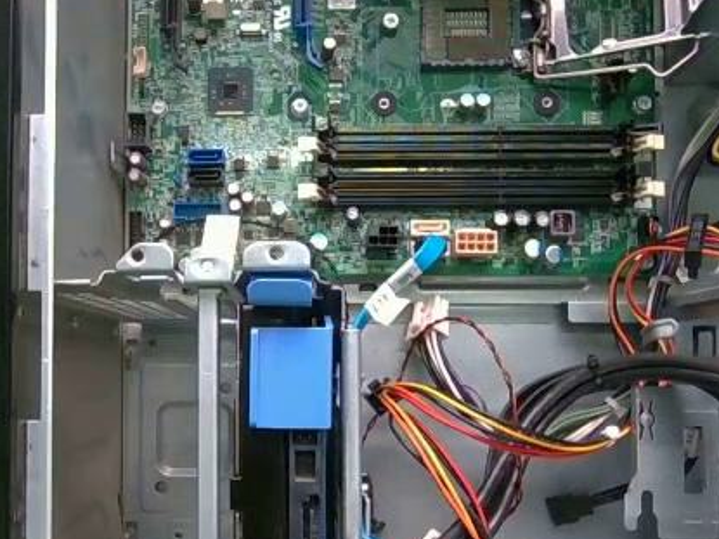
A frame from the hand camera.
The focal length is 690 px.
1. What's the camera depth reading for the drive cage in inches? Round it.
13 inches
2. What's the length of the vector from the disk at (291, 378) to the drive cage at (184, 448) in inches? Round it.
7 inches
